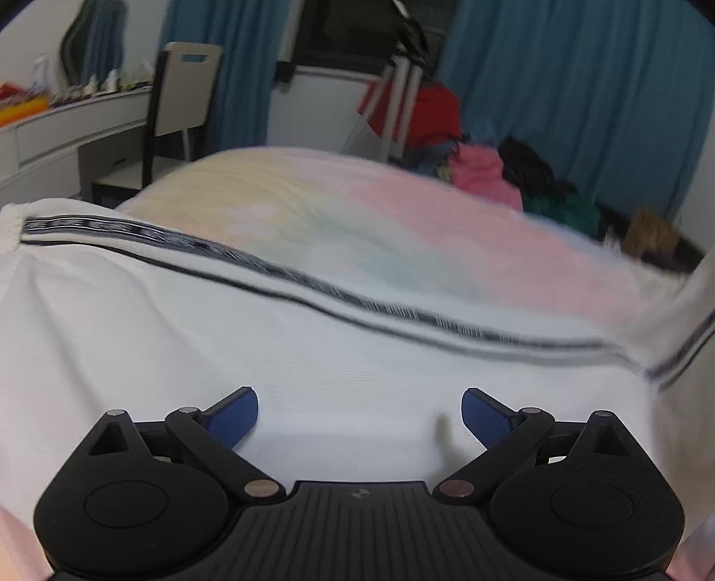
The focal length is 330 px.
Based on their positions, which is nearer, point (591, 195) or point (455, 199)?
point (455, 199)

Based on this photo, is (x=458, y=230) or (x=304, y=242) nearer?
(x=304, y=242)

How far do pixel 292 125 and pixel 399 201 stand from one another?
4.539 feet

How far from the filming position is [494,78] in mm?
1164

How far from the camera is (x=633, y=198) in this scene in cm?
126.6

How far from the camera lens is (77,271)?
0.573 feet

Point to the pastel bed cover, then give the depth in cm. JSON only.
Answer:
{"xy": [402, 214], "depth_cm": 46.7}

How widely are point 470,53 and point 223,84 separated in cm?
121.6

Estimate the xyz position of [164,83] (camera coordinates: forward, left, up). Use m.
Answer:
(0.778, 0.665, 0.772)

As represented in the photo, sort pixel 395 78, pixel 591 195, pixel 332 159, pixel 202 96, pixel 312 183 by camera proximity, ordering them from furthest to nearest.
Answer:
pixel 591 195, pixel 202 96, pixel 395 78, pixel 332 159, pixel 312 183

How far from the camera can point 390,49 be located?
1.29 meters

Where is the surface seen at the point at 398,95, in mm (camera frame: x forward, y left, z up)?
(923, -124, 710)

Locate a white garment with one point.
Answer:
[178, 322]

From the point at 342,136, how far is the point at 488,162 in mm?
749

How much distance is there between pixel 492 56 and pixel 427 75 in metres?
0.33

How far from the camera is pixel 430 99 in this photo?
41.91 inches

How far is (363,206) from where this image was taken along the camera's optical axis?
45.6 centimetres

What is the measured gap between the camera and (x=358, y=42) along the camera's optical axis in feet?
4.26

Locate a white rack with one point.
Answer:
[402, 103]

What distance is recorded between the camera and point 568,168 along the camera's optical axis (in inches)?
52.02
